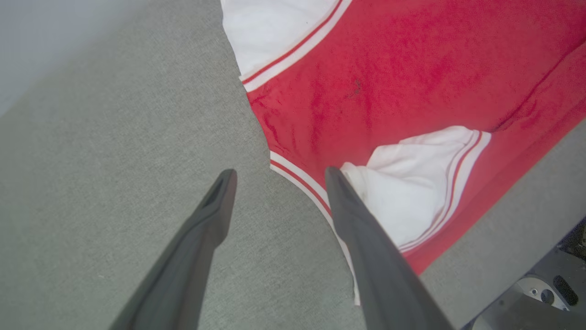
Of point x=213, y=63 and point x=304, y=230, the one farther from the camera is point x=213, y=63.
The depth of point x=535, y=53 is 8.7 inches.
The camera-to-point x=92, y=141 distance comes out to 9.6 inches.
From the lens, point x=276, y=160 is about 8.3 inches away.
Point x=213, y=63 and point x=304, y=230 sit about 8.0 inches from each other.
